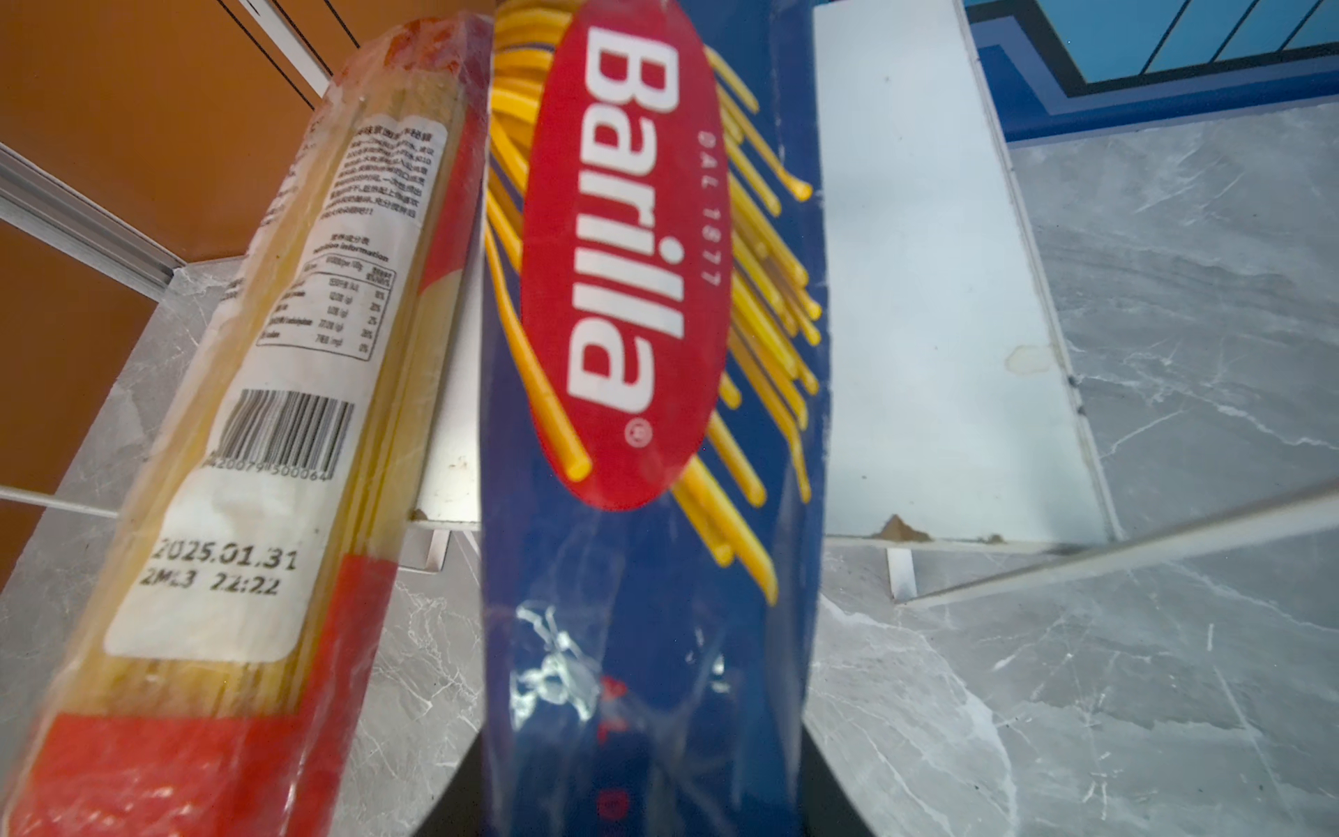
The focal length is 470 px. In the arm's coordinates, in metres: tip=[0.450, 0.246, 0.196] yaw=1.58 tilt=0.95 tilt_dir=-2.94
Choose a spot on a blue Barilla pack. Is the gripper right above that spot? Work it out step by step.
Blue Barilla pack: pixel (625, 152)
Going straight down, the gripper lands at: (734, 659)
Error right in the picture ≈ 0.010 m, ignoring height (the point only appears left of the landing spot because of the viewpoint)
Error up in the picture ≈ 0.074 m
Picture right, in the arm's axes = (cos(yaw), sin(yaw)) = (cos(1.58), sin(1.58)) = (-0.009, 1.000)
Picture up, in the arm's axes = (-sin(yaw), cos(yaw)) = (-1.000, -0.009)
Move = error right * picture right + error up * picture up = 0.010 * (-0.009, 1.000) + 0.074 * (-1.000, -0.009) = (-0.074, 0.009) m
New position = tip + move = (0.450, 0.246) + (-0.074, 0.009) = (0.376, 0.255) m
Length of the move = sqrt((-0.074)^2 + 0.009^2) = 0.075 m
Lined up (within 0.02 m)? 0.075 >= 0.02, so no
